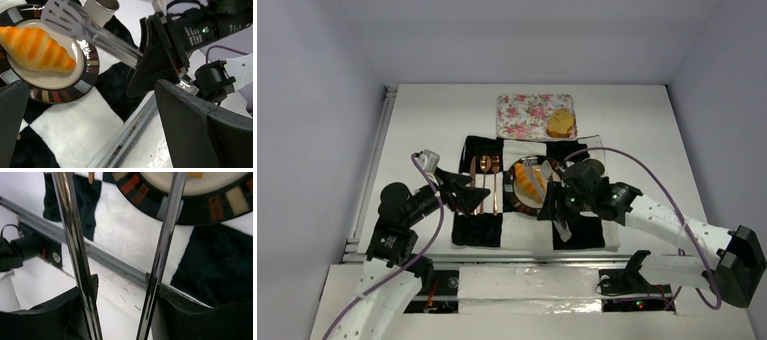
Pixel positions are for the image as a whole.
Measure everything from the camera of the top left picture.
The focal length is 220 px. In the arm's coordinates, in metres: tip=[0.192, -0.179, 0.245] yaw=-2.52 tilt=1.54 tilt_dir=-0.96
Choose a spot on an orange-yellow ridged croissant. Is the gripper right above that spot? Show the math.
Orange-yellow ridged croissant: pixel (35, 48)
Where the gripper would land: (13, 156)
Offset right in the image ≈ -0.012 m (as if seen from straight overhead; perspective puts the point's pixel right of the landing spot)
Offset up in the image ≈ 0.161 m
Image right, in the arm's axes = (cos(yaw), sin(yaw)) = (cos(-2.52), sin(-2.52)) = (-0.813, -0.582)
Image up, in the arm's axes = (-sin(yaw), cos(yaw)) = (0.582, -0.813)
Move = offset right × image right + offset up × image up = -0.012 × (-0.813, -0.582) + 0.161 × (0.582, -0.813) = (0.103, -0.124) m
Goal = tip + move = (0.192, -0.179) + (0.103, -0.124) = (0.295, -0.303) m
Length of the move = √(0.103² + (-0.124)²) = 0.161 m
Lined up (within 0.02 m)? 0.161 ≥ 0.02, so no
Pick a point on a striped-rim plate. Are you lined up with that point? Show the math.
Striped-rim plate: pixel (58, 93)
Where the gripper would land: (13, 156)
Offset right in the image ≈ 0.053 m
Offset up in the image ≈ 0.111 m
Image right, in the arm's axes = (cos(yaw), sin(yaw)) = (cos(-2.52), sin(-2.52)) = (-0.813, -0.582)
Image up, in the arm's axes = (-sin(yaw), cos(yaw)) = (0.582, -0.813)
Move = offset right × image right + offset up × image up = 0.053 × (-0.813, -0.582) + 0.111 × (0.582, -0.813) = (0.022, -0.121) m
Goal = tip + move = (0.192, -0.179) + (0.022, -0.121) = (0.214, -0.300) m
Length of the move = √(0.022² + (-0.121)²) = 0.123 m
Lined up (within 0.02 m)? 0.123 ≥ 0.02, so no
